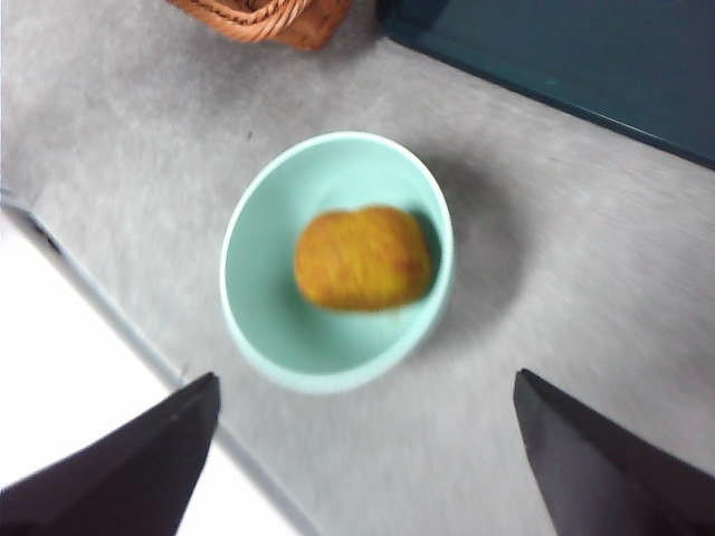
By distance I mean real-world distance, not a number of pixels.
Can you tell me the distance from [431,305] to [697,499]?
6.03 inches

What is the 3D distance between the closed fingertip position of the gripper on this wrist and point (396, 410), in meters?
0.14

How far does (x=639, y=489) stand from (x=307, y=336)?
0.21m

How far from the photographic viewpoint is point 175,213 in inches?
13.94

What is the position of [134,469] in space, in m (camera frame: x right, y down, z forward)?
(-0.039, 0.034, 0.086)

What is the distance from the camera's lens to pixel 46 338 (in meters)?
0.37

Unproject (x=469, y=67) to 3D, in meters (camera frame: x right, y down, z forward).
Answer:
(0.058, -0.112, 0.285)

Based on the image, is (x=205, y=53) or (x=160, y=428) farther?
(x=205, y=53)

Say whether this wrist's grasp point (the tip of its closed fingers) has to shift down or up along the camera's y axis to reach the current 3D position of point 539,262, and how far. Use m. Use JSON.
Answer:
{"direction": "up", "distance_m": 0.031}

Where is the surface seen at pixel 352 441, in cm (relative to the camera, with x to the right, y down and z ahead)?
(-0.7, 9.2, 26.5)

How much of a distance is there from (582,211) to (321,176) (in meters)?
0.14

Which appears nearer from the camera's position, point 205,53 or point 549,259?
point 549,259

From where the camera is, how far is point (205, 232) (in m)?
0.34

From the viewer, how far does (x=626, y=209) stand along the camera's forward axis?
23.9cm

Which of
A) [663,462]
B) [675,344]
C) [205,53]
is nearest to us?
[663,462]

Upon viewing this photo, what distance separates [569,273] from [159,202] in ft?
0.91

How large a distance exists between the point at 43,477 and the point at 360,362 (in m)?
0.18

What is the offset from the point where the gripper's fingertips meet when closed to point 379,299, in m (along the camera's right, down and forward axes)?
(0.005, -0.014, 0.117)

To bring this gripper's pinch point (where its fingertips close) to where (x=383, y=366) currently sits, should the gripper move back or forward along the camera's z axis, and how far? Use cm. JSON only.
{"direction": "forward", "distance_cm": 9.4}

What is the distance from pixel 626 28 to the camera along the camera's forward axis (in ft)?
0.84

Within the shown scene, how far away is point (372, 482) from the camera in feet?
0.84

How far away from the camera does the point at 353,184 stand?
0.28 metres

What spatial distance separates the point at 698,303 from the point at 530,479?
10.7cm

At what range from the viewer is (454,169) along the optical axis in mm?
279

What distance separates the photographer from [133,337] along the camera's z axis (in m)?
0.34

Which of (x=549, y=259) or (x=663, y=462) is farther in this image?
(x=549, y=259)

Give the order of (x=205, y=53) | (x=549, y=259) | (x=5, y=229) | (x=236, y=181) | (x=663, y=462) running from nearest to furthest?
(x=663, y=462) → (x=549, y=259) → (x=236, y=181) → (x=205, y=53) → (x=5, y=229)
